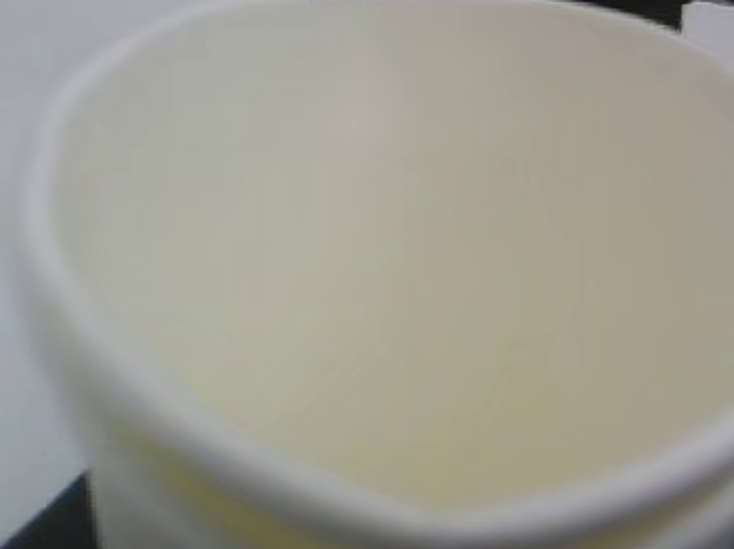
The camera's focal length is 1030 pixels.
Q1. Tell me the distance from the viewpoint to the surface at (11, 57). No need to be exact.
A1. About 0.42 meters.

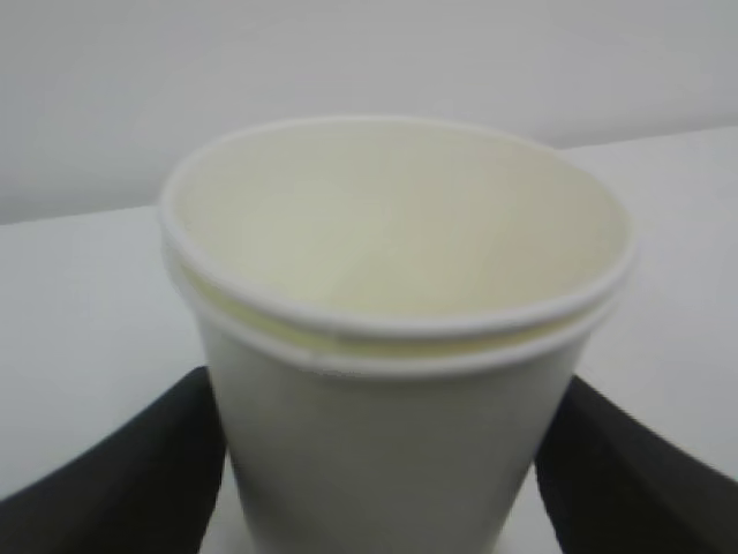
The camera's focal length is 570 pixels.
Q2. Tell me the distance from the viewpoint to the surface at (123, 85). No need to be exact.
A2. About 0.26 meters.

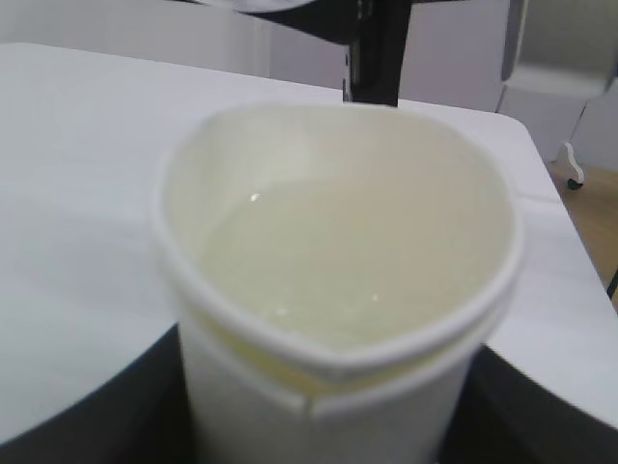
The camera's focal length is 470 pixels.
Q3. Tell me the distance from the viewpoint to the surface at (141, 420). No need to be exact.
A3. About 0.07 meters.

